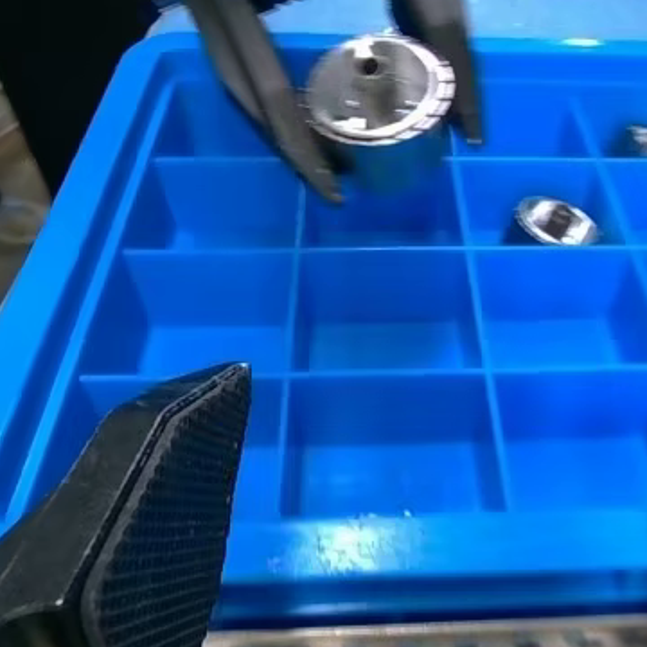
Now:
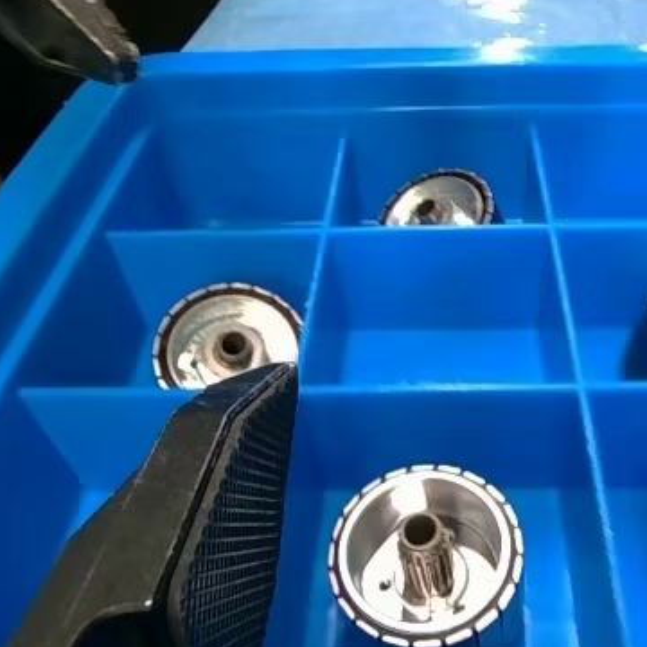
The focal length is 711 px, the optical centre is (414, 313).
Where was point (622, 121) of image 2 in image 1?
[502, 91]
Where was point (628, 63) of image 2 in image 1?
[504, 51]
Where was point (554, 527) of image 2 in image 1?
[450, 349]
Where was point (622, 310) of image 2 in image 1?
[499, 219]
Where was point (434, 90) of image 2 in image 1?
hidden
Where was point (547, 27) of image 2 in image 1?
hidden
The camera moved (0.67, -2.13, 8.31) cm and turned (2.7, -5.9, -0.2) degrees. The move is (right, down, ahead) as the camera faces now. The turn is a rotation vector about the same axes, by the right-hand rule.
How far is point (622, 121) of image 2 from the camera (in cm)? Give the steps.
In image 1: (502, 91)
Lens distortion: small
Corrected for the turn = (502, 91) rotated by (-2.7, 5.9, 0.2) degrees = (577, 124)
Shift in x = 577 - 622 = -45 px
Pixels from centre = 577 - 414 = 163 px
Depth = (focal length × move right - pixels from centre × move ahead) / shift = (711 × 0.67 - 163 × 8.31) / (-45) = (476.37 - 1354.53) / (-45) = -878.16 / (-45) = 19.5 cm
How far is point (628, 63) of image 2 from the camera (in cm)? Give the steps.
In image 1: (504, 51)
Lens distortion: small
Corrected for the turn = (504, 51) rotated by (-2.7, 5.9, 0.2) degrees = (578, 84)
Shift in x = 578 - 628 = -50 px
Pixels from centre = 578 - 414 = 164 px
Depth = (focal length × move right - pixels from centre × move ahead) / shift = (711 × 0.67 - 164 × 8.31) / (-50) = (476.37 - 1362.84) / (-50) = -886.47 / (-50) = 17.7 cm
